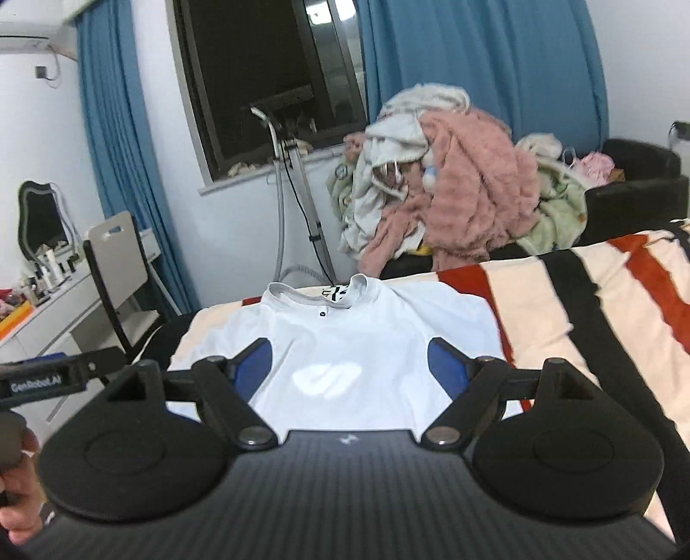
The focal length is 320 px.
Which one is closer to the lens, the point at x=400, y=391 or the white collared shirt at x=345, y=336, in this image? the point at x=400, y=391
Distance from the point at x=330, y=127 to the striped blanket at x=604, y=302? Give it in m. ~1.584m
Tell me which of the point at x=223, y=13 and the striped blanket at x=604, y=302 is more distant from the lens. the point at x=223, y=13
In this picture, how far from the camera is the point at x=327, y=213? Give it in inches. ~62.5in
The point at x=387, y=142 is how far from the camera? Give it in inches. ~43.5in
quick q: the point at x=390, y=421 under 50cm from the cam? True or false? true
